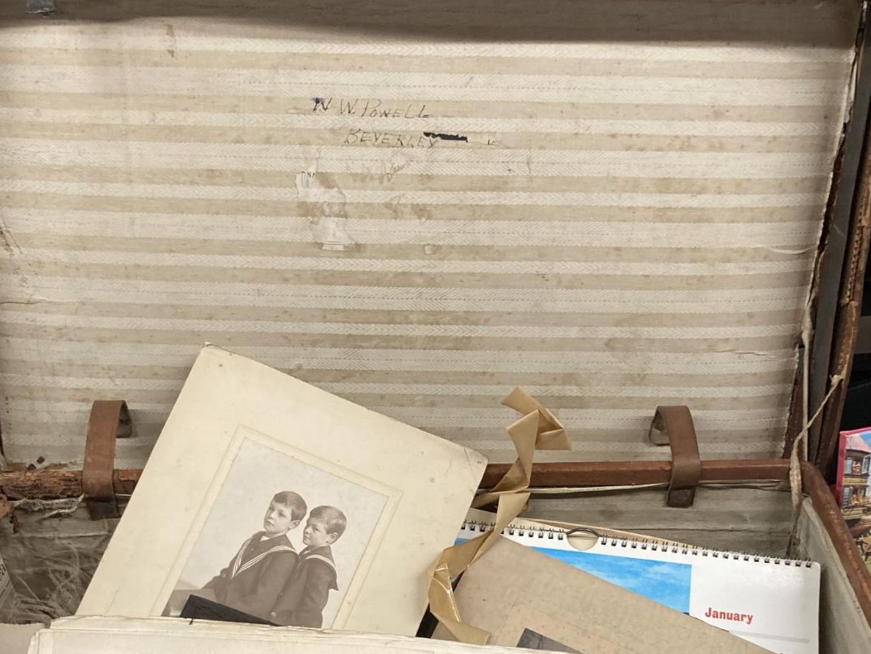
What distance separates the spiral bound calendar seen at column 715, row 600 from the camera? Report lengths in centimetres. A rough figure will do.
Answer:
90 centimeters
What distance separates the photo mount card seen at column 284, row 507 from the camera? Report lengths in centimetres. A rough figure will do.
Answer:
90 centimeters
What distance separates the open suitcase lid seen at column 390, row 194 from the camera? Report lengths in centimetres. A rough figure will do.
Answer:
87 centimeters
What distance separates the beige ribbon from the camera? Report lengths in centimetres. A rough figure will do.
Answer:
91 centimeters
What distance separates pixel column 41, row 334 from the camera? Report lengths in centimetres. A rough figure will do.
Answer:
92 centimeters
